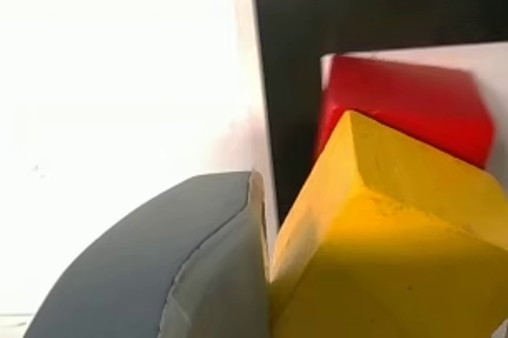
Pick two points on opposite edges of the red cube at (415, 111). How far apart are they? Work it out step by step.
Real size ≈ 4.1 cm
Opposite edges: (324, 101), (494, 120)
Size in the image = √((494 − 324)² + (120 − 101)²) = 171 px
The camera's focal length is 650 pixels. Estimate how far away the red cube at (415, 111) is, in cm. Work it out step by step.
Distance = focal length × real size / size in the image = 650 × 4.1 / 171 = 15.6 cm
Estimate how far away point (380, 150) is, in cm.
13.0
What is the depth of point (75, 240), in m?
0.229
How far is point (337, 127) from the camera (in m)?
0.151
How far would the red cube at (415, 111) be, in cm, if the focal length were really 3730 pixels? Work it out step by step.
Distance = focal length × real size / size in the image = 3730 × 4.1 / 171 = 89.4 cm
